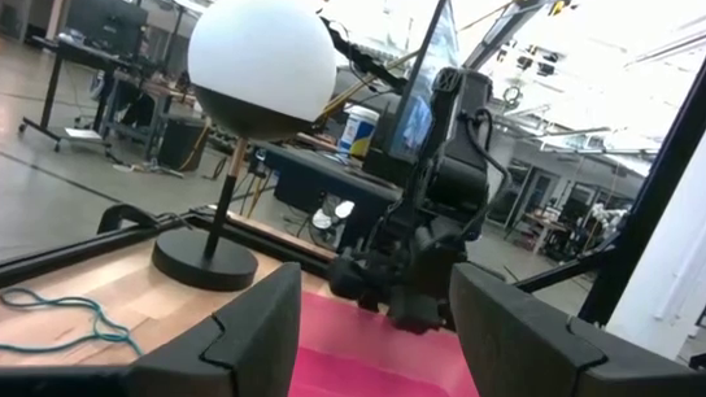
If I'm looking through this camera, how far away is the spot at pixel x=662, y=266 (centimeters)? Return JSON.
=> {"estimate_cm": 338.0}
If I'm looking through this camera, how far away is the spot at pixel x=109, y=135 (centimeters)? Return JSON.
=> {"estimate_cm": 399.7}
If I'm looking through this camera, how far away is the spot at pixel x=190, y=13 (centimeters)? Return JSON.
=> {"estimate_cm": 393.1}
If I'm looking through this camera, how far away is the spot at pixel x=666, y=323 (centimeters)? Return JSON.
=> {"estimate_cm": 339.7}
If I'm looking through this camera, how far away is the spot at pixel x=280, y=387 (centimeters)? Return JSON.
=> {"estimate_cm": 8.1}
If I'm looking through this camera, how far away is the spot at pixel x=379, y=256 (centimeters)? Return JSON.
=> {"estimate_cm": 52.3}
